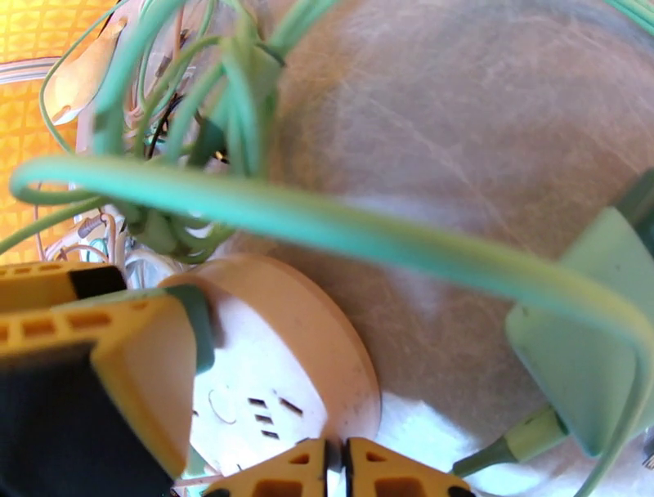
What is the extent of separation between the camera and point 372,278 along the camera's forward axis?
10.2 cm

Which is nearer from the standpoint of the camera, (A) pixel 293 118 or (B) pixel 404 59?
(B) pixel 404 59

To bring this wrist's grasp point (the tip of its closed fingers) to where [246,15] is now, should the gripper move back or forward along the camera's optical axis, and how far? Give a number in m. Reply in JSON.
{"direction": "forward", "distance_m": 0.021}

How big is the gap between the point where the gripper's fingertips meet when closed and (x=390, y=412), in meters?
0.022

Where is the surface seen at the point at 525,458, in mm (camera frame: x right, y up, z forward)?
(44, -46, 62)

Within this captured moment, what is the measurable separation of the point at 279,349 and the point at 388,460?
4.0 centimetres

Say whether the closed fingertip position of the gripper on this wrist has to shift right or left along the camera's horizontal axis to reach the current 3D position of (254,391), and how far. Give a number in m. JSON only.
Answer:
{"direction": "left", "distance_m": 0.028}

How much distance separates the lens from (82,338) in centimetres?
4.3

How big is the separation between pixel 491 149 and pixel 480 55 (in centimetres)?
2.5

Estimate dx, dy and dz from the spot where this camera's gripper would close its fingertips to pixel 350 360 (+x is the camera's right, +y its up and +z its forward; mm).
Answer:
(1, 22, 5)

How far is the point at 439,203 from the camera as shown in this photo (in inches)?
3.32

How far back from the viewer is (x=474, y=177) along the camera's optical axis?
77mm

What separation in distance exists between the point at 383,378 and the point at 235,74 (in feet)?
0.313

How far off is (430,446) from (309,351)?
54 millimetres

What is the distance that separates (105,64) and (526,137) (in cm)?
43.2

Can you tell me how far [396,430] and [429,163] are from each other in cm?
8.5

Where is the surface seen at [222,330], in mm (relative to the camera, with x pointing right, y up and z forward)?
(-34, -19, 98)

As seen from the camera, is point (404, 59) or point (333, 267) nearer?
point (404, 59)

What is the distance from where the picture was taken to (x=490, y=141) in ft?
0.238

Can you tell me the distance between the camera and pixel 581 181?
2.38 inches

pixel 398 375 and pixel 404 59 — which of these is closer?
pixel 404 59

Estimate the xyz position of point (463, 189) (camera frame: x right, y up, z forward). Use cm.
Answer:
(3.1, 1.9, 8.0)

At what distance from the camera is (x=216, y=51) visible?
5.37 inches

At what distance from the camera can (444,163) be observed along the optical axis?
0.082 metres

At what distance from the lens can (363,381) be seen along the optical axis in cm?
9.7
